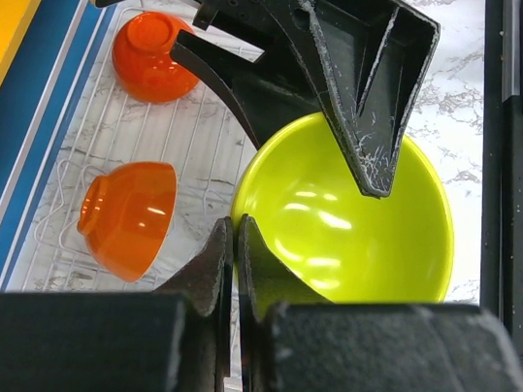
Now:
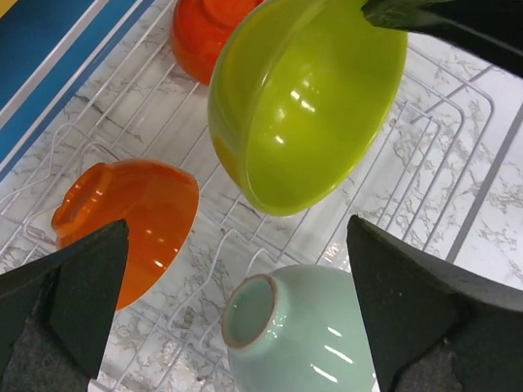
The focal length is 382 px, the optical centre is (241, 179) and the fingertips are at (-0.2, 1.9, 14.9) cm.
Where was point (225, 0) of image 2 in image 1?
[146, 35]
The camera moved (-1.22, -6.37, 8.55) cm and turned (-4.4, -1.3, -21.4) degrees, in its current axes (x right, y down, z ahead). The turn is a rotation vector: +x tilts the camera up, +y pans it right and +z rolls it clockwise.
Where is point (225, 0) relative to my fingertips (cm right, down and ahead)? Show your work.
Same point in image 1: (146, 35)
Lens distortion: small
Corrected for the turn = (146, 35) rotated by (4.4, 1.3, 21.4) degrees = (218, -23)
Disparity in y = -23 − 0 = -23 px
Pixels from centre = -23 − 179 = -202 px
Depth = (focal length × move down − pixels from centre × move ahead) ÷ disparity = (382 × (-6.37) − (-202) × 8.55) ÷ (-23) = (-2433.34 − (-1727.1)) ÷ (-23) = -706.24 ÷ (-23) = 30.7 cm
Right of the camera = (x − centre x) × depth ÷ focal length = (225 − 241) × 30.7 ÷ 382 = -1.3 cm
Down from the camera = (y − centre y) × depth ÷ focal length = (0 − 179) × 30.7 ÷ 382 = -14.4 cm
From the fingertips = (right, down, depth) − fingertips = (-1.3, -14.4, 30.7) − (-0.2, 1.9, 14.9) = (-1.1, -16.3, 15.8) cm
Between the fingers? no
